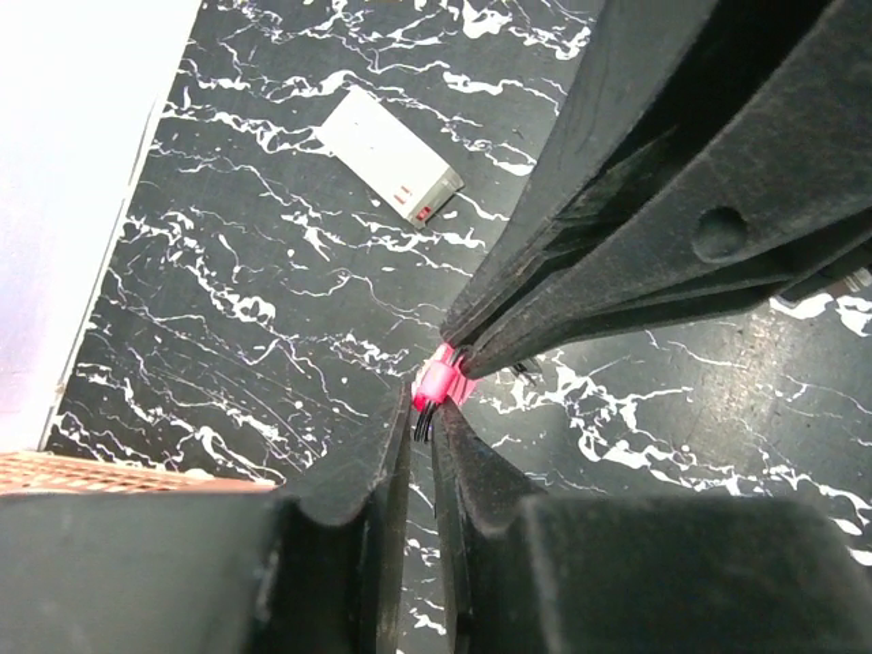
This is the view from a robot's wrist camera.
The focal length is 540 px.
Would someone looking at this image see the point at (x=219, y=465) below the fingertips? Yes.
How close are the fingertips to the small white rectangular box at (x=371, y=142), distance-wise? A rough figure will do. That's about 33cm.
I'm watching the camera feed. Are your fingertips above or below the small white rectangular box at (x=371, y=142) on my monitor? The fingertips appear below the small white rectangular box at (x=371, y=142) in the picture.
